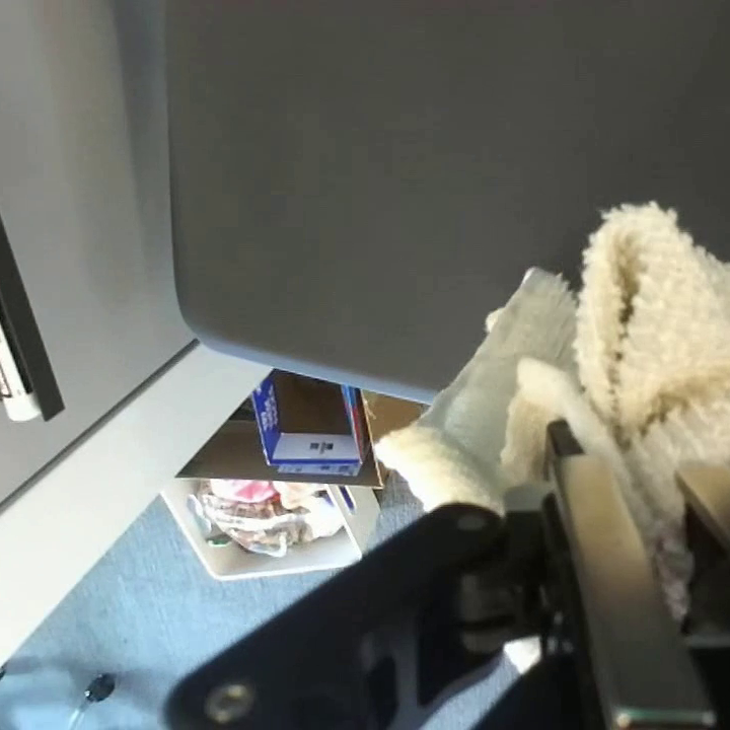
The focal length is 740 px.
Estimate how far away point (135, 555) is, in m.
1.982
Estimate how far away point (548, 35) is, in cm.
44.0
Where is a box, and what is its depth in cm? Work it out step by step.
Position in the image: (305, 407)
Endpoints: (258, 424), (365, 424)
Apparent size = 365 - 258 = 107 px
Physical size ≈ 18.9 cm
Depth = focal length * physical size / apparent size = 740 * 18.9 / 107 = 130.7 cm
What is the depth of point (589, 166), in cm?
47.0
